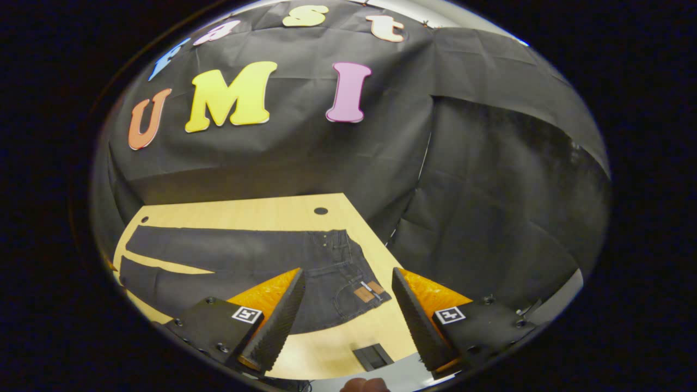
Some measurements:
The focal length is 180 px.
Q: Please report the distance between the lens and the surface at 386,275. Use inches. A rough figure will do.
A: It's roughly 16 inches from the lens.
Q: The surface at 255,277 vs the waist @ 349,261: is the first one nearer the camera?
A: yes
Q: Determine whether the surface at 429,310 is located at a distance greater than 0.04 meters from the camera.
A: yes
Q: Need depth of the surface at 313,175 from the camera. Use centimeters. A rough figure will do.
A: The depth is 73 centimeters.
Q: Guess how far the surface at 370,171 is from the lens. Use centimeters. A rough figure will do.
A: Roughly 82 centimeters from the viewpoint.
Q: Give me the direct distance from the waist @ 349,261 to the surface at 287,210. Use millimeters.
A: 336 millimeters
